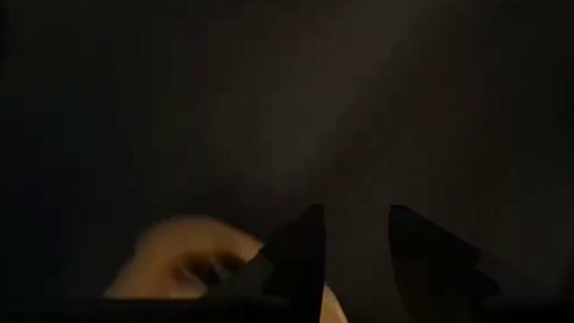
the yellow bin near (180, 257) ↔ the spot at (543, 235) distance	0.278 m
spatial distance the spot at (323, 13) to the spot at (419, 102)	0.096 m
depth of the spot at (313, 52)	0.255 m
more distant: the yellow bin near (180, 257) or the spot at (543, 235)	the spot at (543, 235)
